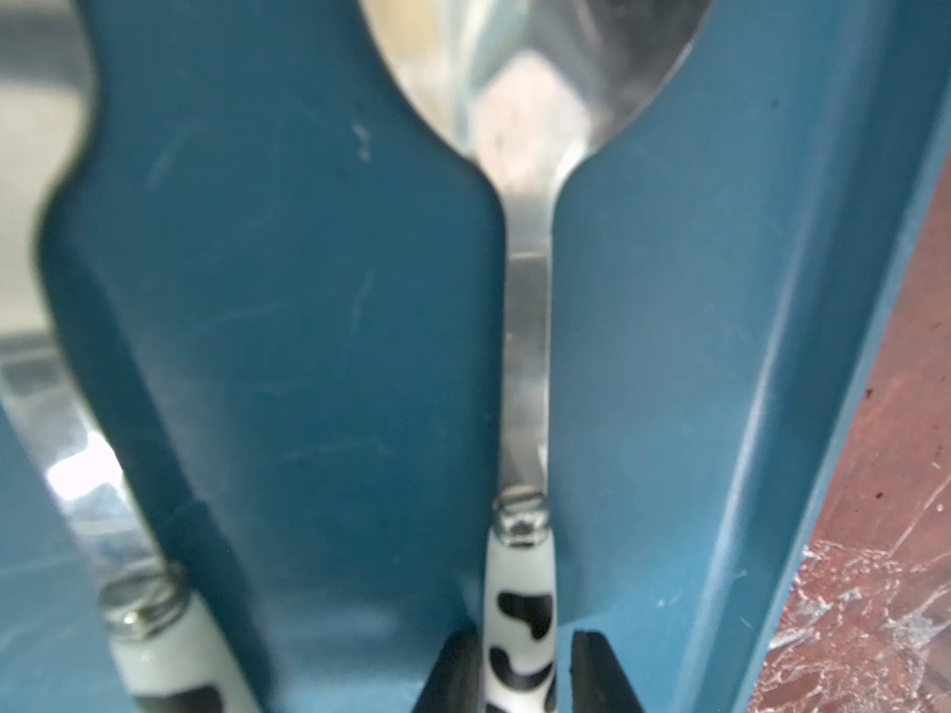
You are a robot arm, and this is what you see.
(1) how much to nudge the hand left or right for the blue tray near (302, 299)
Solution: 2.5 cm left.
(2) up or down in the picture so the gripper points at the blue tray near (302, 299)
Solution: Up.
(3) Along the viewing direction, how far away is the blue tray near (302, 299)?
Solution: About 6.0 cm.
